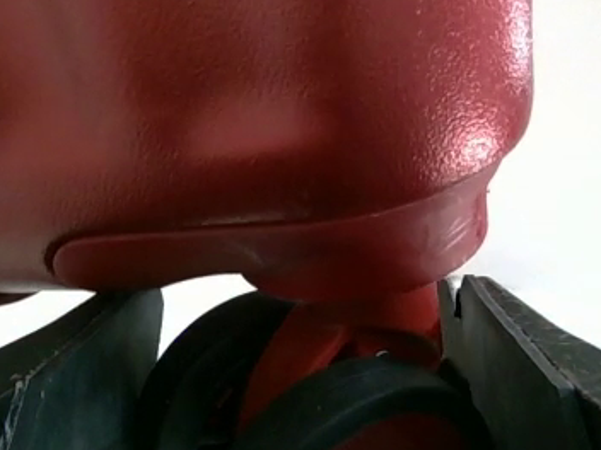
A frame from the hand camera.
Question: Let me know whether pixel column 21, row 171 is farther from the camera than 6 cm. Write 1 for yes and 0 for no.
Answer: 1

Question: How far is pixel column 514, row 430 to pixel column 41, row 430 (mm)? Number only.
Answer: 67

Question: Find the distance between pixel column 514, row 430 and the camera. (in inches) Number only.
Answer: 4.0

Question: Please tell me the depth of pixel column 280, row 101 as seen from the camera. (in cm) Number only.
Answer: 9.0

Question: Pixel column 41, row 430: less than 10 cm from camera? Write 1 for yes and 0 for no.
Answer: 1

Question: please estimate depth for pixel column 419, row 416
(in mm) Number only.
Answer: 105

